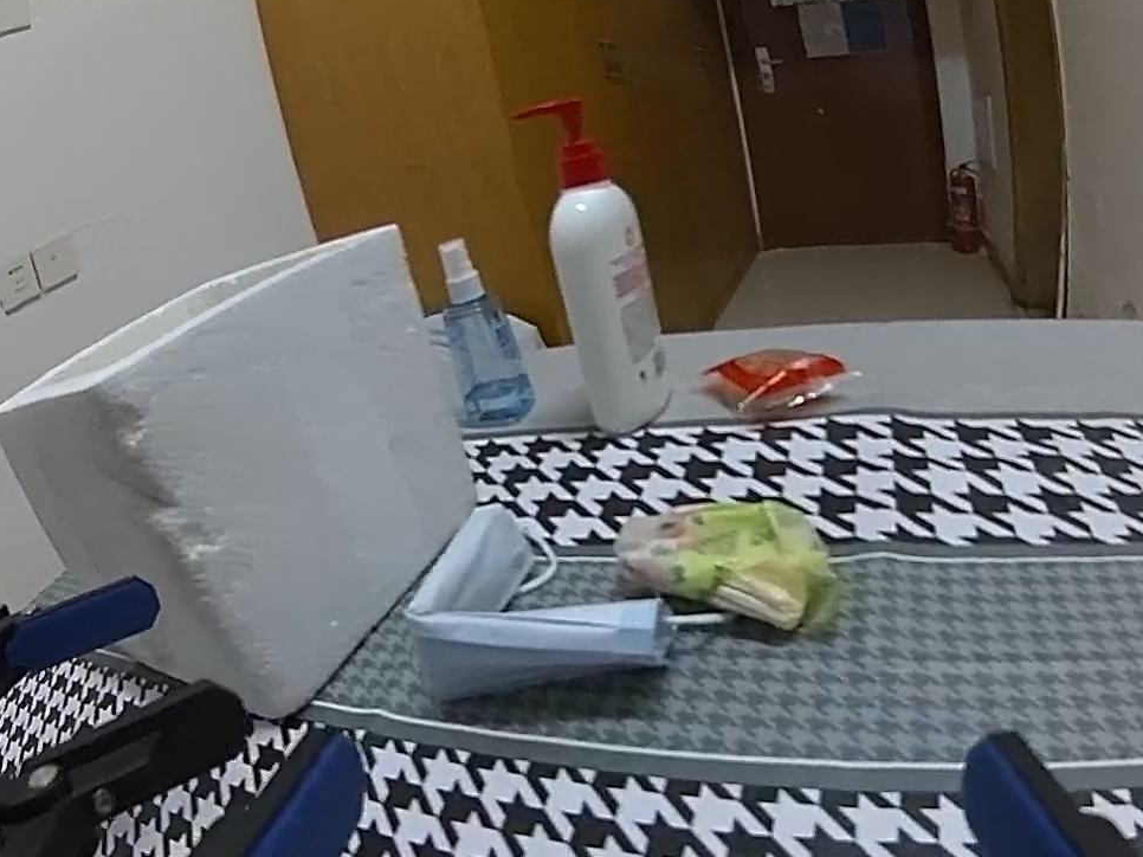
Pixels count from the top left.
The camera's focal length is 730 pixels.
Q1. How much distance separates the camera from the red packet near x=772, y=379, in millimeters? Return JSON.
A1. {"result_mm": 403}

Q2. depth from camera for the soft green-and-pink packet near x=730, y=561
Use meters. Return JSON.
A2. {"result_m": 0.267}

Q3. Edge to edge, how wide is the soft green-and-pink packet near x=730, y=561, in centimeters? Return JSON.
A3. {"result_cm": 4.4}

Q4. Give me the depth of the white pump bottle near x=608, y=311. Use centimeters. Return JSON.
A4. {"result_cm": 39.3}

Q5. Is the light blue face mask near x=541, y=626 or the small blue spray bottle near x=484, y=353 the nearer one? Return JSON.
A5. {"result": "light blue face mask"}

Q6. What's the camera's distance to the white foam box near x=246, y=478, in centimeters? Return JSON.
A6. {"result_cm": 24.4}

